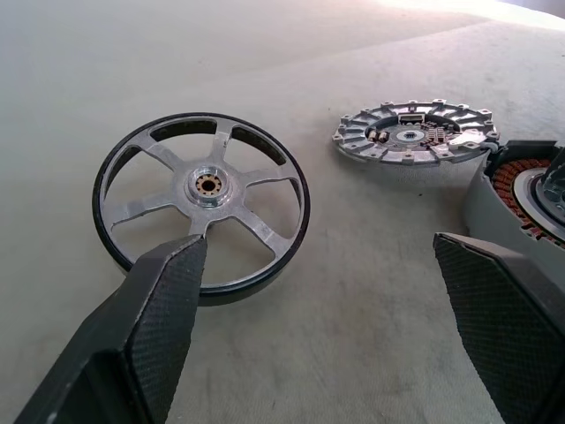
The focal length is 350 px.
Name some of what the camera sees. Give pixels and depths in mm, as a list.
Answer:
- spoked rotor (204,199): 137 mm

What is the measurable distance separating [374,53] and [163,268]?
0.335 m

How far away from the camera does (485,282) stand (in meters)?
0.077

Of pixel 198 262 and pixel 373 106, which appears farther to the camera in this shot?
pixel 373 106

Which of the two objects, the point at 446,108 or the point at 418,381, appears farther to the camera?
the point at 446,108

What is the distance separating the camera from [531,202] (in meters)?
0.151

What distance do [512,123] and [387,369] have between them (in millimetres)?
219

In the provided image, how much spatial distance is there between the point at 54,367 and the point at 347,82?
0.918 ft

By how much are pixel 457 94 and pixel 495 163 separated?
0.446 ft

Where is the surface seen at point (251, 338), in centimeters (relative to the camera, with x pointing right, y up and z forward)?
(-1.1, -4.4, 12.7)

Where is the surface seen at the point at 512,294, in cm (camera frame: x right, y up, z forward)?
(4.4, -1.5, 6.7)

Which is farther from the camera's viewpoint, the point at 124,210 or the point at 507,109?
the point at 507,109

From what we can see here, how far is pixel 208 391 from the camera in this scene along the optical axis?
0.113 m

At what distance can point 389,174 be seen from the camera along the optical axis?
203mm

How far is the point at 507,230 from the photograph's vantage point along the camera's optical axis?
0.146 metres

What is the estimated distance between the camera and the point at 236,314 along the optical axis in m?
0.133

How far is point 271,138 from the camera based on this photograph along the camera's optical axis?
0.161m

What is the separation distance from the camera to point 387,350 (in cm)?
12.9
